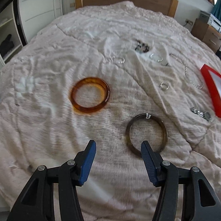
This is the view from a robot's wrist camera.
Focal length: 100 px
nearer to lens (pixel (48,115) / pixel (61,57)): pixel (48,115)
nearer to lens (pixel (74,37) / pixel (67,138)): pixel (67,138)
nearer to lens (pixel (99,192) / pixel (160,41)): pixel (99,192)
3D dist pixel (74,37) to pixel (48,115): 36.9 centimetres
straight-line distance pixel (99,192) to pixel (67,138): 9.5 centimetres
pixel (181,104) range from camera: 18.1 centimetres
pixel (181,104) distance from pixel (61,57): 32.1 centimetres
